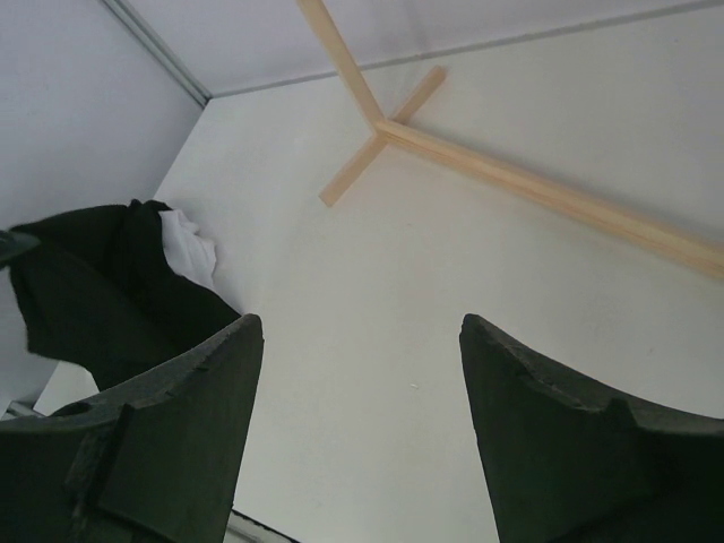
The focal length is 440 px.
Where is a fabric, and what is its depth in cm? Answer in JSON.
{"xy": [189, 253], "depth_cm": 68.0}
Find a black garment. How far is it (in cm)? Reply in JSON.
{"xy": [106, 308], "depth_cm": 51.6}
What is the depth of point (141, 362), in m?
0.54
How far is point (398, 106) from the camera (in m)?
0.70
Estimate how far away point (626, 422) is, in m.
0.06
